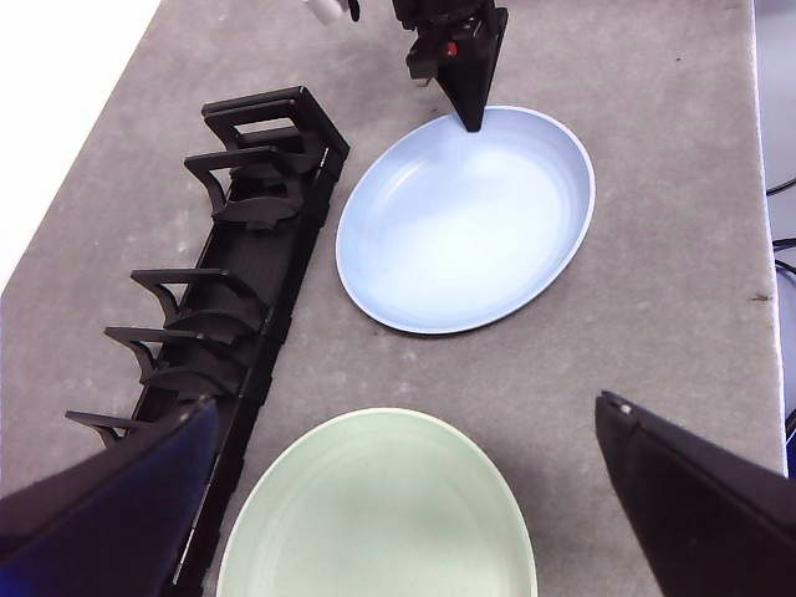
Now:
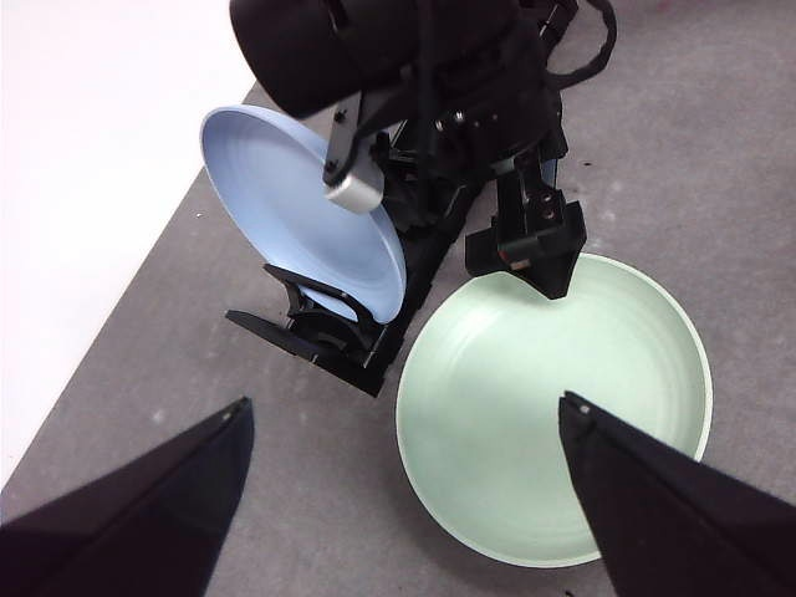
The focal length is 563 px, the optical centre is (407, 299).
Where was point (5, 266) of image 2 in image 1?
out of view
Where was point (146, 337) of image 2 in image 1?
out of view
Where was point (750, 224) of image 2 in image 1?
[534, 350]
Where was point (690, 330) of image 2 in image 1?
[500, 479]
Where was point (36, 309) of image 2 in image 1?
out of view
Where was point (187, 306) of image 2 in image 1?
out of view
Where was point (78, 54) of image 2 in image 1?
out of view
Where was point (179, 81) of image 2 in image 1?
out of view
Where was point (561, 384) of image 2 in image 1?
[393, 558]
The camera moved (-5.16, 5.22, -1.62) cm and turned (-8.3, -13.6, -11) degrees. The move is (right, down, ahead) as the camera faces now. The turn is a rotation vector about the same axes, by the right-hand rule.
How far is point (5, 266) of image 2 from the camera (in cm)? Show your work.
Same point in image 1: out of view, so can't triangulate
Depth by eye ≈ 60.3 cm
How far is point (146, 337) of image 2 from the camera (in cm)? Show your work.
Same point in image 1: out of view, so can't triangulate
Depth by eye ≈ 63.9 cm
